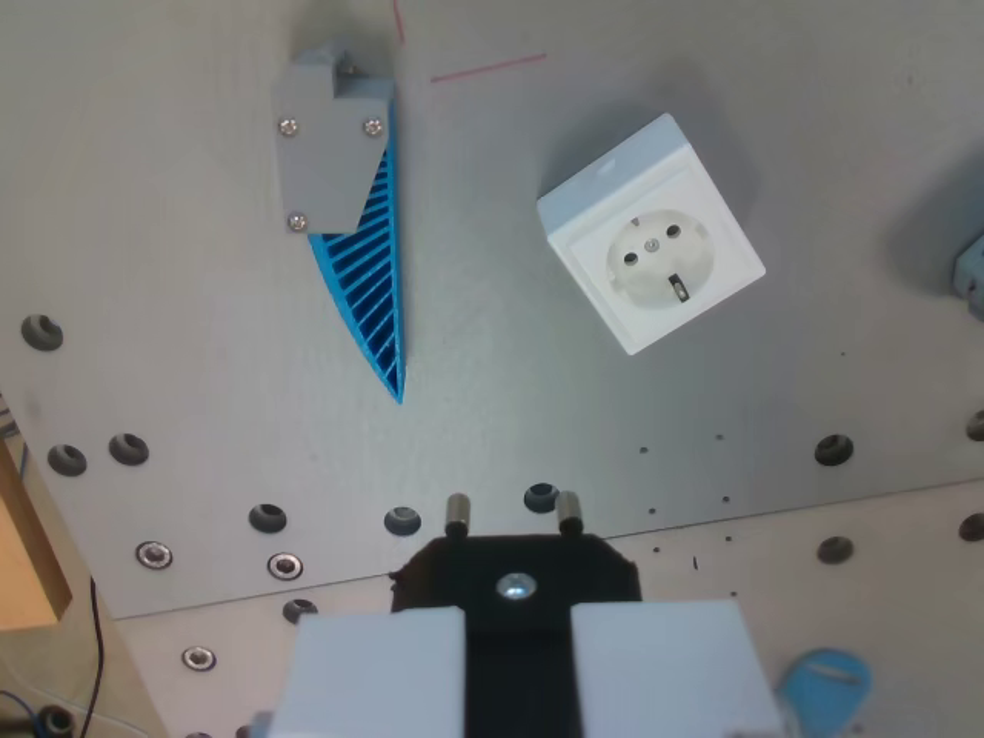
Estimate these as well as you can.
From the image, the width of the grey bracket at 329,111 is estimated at 3.9 cm.
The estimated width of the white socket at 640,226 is 6.0 cm.
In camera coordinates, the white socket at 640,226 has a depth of 35.1 cm.
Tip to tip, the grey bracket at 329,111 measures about 6.8 cm.
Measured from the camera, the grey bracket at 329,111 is 32.8 cm away.
